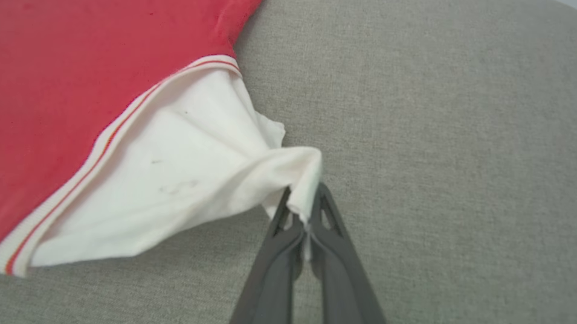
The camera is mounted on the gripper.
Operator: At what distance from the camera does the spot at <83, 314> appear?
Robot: About 14.3 cm
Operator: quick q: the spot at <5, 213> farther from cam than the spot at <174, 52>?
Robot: No
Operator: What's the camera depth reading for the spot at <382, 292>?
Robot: About 14.4 cm
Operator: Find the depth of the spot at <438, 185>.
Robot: About 17.2 cm
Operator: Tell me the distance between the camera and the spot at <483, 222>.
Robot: About 16.0 cm
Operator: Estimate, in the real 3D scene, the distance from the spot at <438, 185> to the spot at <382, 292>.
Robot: About 7.3 cm
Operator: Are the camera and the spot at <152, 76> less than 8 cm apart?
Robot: No
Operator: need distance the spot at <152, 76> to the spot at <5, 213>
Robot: About 11.6 cm
